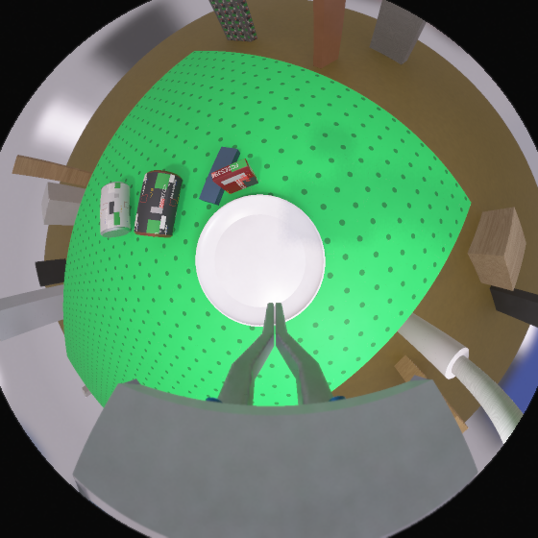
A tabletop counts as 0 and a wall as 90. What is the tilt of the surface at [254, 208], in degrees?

24°

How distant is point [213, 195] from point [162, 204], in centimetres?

9 cm

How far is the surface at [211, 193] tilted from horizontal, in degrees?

1°

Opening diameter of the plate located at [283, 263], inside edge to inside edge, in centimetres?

20 cm

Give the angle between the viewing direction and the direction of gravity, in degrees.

11°

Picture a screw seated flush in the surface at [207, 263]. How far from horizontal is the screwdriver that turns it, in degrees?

64°

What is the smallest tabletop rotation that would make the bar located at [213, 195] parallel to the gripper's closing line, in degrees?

68°

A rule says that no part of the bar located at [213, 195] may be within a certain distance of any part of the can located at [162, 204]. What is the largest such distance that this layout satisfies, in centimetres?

4 cm

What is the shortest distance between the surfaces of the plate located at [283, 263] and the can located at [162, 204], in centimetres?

5 cm

